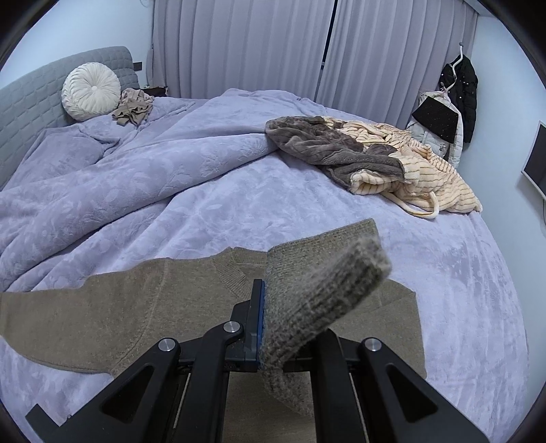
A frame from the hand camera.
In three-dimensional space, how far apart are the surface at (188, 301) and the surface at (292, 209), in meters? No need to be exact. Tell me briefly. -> The Euclidean distance from the surface at (188, 301) to the surface at (292, 209) measures 0.25 meters.
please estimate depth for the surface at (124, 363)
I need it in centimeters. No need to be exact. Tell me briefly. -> The distance from the camera to the surface at (124, 363) is 17 centimeters.
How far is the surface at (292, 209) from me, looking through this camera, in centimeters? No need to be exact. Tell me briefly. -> The surface at (292, 209) appears at a camera distance of 40 centimeters.
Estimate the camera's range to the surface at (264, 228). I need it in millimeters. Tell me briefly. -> In this image, the depth of the surface at (264, 228) is roughly 352 millimeters.
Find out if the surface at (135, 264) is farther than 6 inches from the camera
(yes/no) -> Yes.
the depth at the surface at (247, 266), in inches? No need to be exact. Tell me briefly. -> The range from the camera to the surface at (247, 266) is 12 inches.
